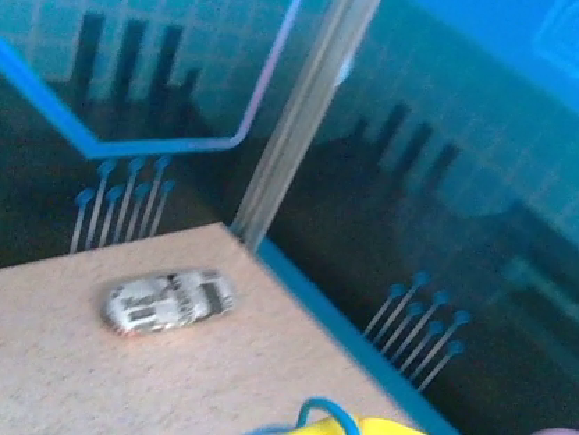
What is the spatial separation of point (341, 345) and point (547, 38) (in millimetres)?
469

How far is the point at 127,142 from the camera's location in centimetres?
63.2

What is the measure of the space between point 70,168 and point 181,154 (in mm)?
139

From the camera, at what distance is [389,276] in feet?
2.412

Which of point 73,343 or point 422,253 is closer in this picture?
point 73,343

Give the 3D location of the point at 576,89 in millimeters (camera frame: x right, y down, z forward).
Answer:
(300, -134, 541)

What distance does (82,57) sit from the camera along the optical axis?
1.747 ft

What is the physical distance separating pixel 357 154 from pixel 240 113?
16.4cm

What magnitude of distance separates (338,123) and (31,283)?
42.6 centimetres

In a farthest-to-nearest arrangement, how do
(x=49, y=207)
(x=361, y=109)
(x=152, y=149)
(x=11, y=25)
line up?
(x=361, y=109), (x=152, y=149), (x=49, y=207), (x=11, y=25)

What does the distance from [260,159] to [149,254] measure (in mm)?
211

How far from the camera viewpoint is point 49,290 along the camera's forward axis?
62.4 cm

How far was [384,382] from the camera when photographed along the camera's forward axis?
0.731 meters

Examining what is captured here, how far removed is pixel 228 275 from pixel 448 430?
1.200ft

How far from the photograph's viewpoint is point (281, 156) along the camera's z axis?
2.641 feet

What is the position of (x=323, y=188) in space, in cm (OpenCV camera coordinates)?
(5.1, -4.1, 78.9)

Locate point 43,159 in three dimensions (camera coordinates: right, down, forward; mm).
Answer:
(-244, -57, 575)

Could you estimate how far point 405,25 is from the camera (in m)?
0.664

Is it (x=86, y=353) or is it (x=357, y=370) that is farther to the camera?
(x=357, y=370)

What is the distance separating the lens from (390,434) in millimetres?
79

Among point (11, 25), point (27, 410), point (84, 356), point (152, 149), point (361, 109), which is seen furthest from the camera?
point (361, 109)

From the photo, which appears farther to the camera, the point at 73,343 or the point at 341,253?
the point at 341,253

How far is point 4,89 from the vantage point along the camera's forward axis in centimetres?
50.5
